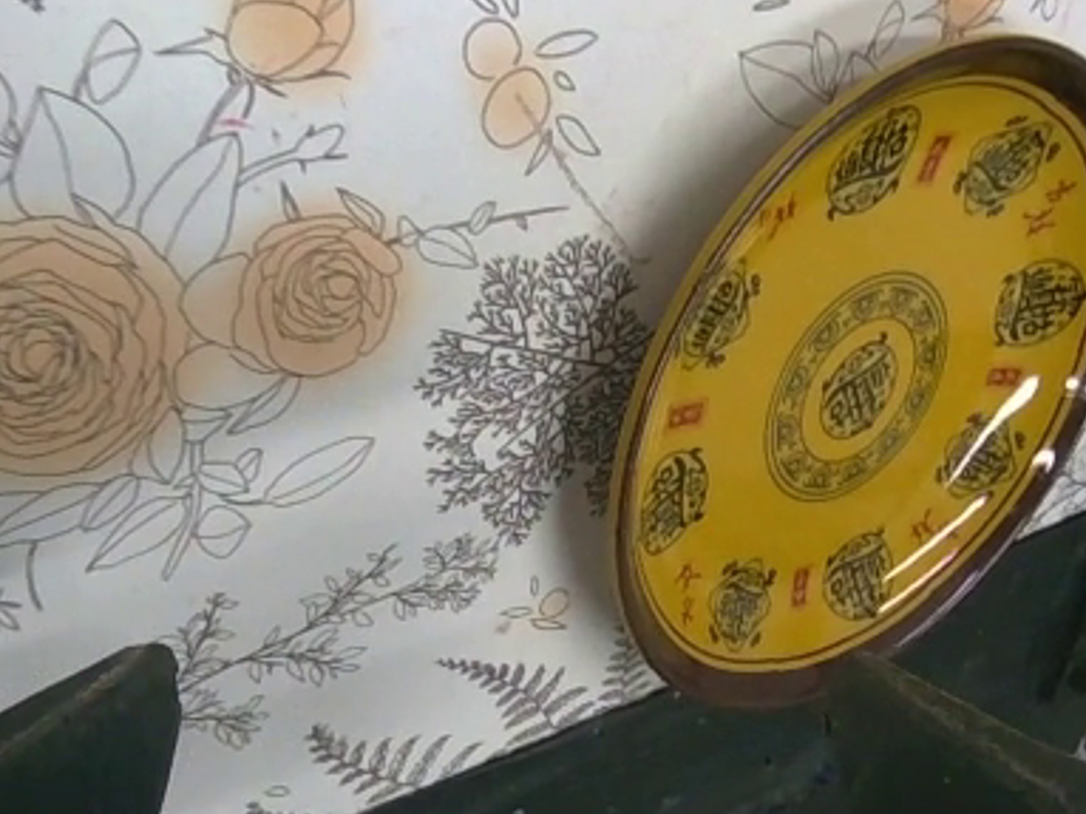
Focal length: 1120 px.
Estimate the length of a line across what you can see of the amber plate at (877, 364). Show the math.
Actual span: about 14.6 cm
Edge pixels: (695, 694), (1054, 47)
Apparent span = sqrt((1054 - 695)^2 + (694 - 47)^2) = 740 px
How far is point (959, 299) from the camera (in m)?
0.251
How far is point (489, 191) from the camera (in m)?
0.178
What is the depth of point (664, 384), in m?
0.201
